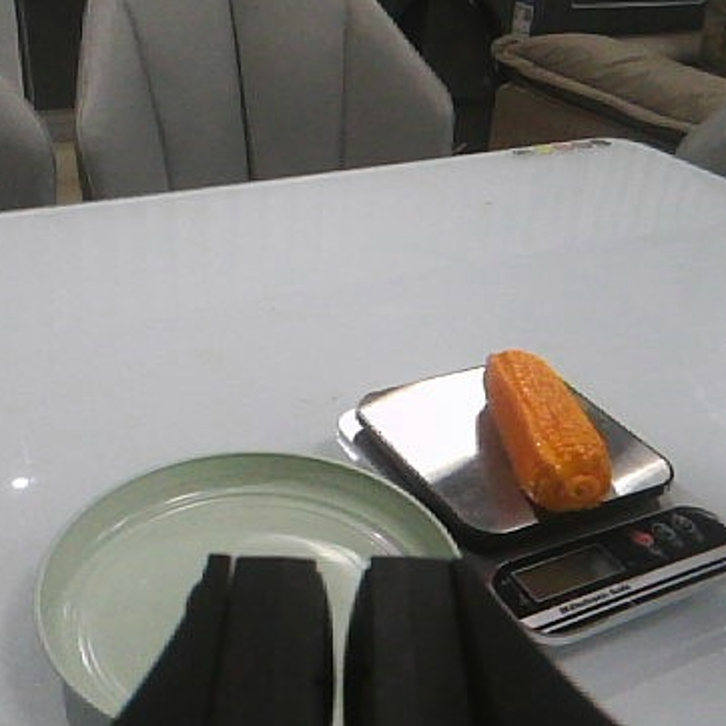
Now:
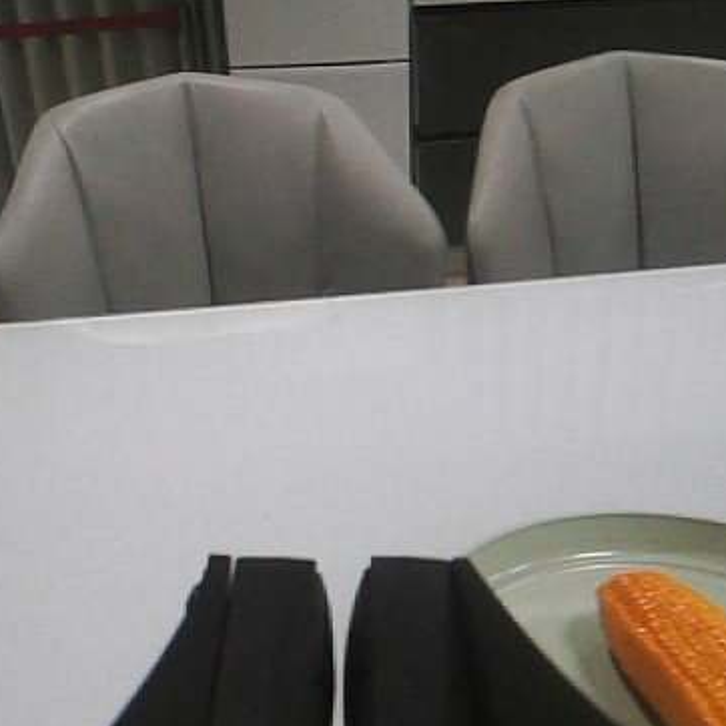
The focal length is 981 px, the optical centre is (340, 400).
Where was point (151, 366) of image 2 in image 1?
out of view
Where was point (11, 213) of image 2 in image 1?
out of view
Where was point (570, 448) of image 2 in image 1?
[177, 382]
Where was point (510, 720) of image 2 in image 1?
on the gripper
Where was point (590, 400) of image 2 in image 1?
[195, 329]
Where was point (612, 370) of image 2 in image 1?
[215, 295]
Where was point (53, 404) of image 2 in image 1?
out of view
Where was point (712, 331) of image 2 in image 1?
[303, 249]
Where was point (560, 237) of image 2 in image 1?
[171, 136]
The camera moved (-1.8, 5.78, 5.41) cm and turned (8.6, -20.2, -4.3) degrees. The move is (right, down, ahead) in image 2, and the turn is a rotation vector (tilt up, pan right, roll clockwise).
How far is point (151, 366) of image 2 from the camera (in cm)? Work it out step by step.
Match in image 1: out of view, so can't triangulate
Depth by eye ~ 74.8 cm
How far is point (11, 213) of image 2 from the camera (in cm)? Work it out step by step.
Match in image 1: out of view, so can't triangulate
Depth by eye ~ 102.2 cm
